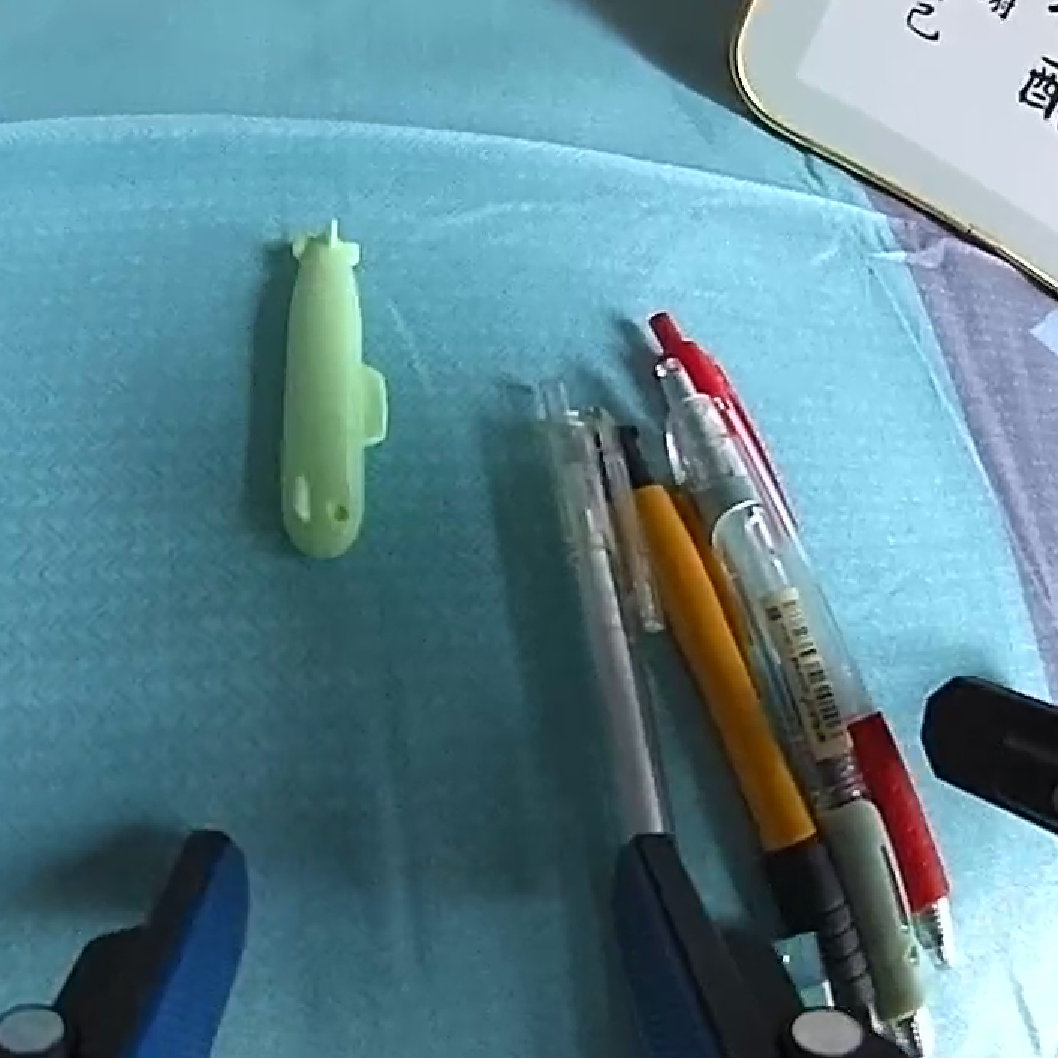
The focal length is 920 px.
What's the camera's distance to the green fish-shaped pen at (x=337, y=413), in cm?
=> roughly 14.9 centimetres
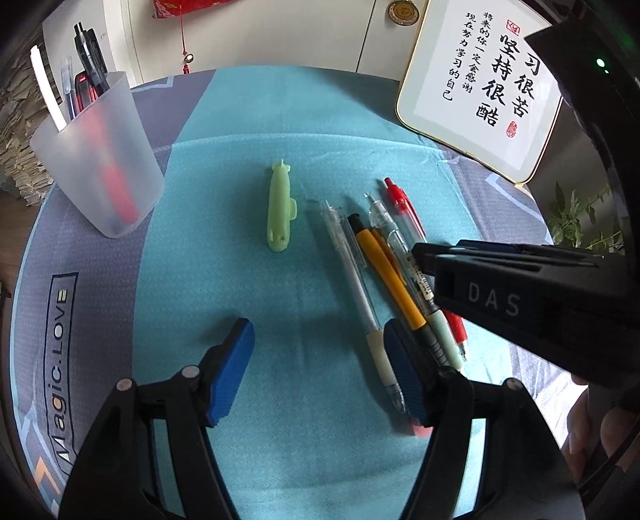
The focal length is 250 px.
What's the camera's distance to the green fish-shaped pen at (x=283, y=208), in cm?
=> roughly 14.4 centimetres
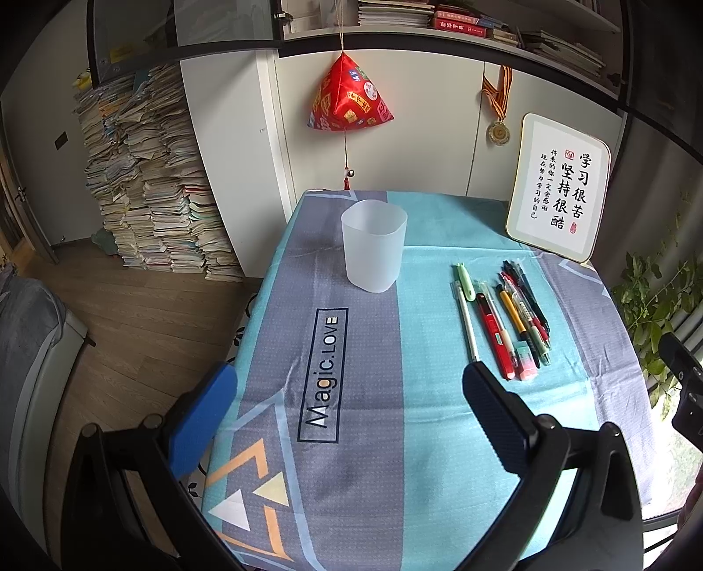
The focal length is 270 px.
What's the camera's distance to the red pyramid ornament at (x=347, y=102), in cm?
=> roughly 44.9 centimetres
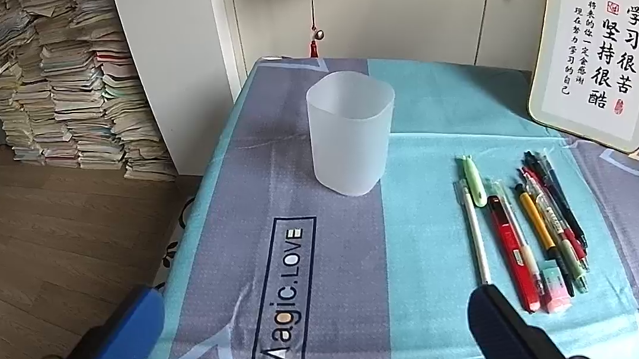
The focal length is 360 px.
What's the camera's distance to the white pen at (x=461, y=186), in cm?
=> roughly 35.2 centimetres
